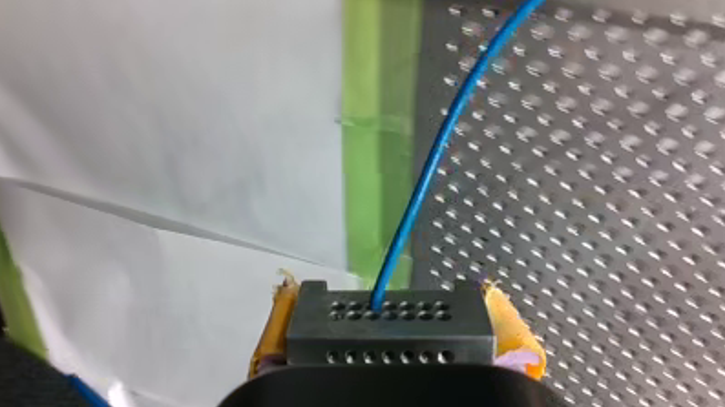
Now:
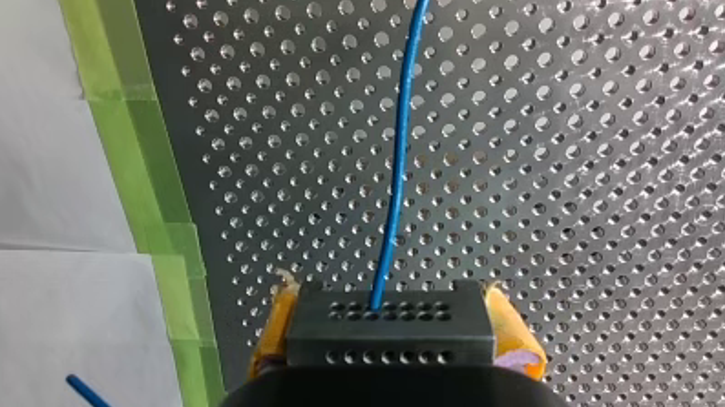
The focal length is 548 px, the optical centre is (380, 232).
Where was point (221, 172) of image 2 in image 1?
[454, 214]
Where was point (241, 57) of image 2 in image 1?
[510, 107]
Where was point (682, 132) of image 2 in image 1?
out of view
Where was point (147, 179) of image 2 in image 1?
[376, 207]
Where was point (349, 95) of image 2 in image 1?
[619, 163]
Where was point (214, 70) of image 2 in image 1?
[477, 115]
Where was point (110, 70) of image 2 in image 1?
[371, 99]
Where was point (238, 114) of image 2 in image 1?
[489, 161]
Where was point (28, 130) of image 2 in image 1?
[276, 141]
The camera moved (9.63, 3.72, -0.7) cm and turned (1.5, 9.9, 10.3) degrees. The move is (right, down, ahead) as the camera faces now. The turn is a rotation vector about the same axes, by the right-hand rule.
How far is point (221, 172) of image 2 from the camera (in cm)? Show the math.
Same point in image 1: (454, 214)
Lens distortion: small
Without the rotation = (454, 214) rotated by (-1.5, -9.9, -10.3) degrees = (356, 224)
Disparity in x = 356 - 221 = 135 px
Pixels from centre = 356 - 380 = -24 px
Depth = (focal length * move right - pixels from centre * move ahead) / disparity = (548 * 9.63 - (-24) * (-0.7)) / 135 = (5277.24 - 16.8) / 135 = 5260.44 / 135 = 39.0 cm
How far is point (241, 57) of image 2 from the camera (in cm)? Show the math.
Same point in image 1: (510, 107)
Lens distortion: small
Without the rotation = (510, 107) rotated by (-1.5, -9.9, -10.3) degrees = (391, 112)
Disparity in x = 391 - 241 = 150 px
Pixels from centre = 391 - 380 = 11 px
Depth = (focal length * move right - pixels from centre * move ahead) / disparity = (548 * 9.63 - 11 * (-0.7)) / 150 = (5277.24 - (-7.7)) / 150 = 5284.94 / 150 = 35.2 cm
